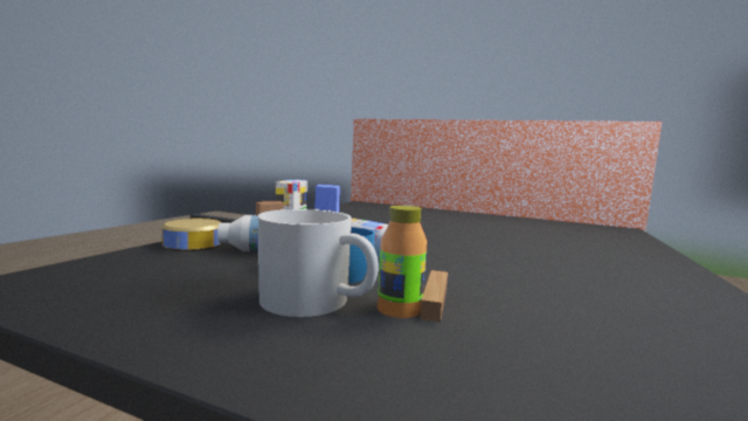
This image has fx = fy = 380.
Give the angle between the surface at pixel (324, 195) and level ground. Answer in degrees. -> Approx. 90 deg.
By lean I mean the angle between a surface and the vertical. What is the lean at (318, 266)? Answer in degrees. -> Approx. 1 deg.
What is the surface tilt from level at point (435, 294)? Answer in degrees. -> Approx. 0 deg.
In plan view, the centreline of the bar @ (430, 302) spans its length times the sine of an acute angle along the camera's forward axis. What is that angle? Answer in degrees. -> Approx. 76 deg.
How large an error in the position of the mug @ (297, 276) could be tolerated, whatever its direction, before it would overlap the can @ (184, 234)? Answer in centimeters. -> Approx. 20.1 cm.
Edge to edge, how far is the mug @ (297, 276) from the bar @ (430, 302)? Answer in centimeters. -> Approx. 4.7 cm.
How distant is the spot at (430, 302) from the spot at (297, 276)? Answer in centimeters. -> Approx. 12.6 cm.
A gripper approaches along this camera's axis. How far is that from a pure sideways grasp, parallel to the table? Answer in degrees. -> Approx. 8 deg.
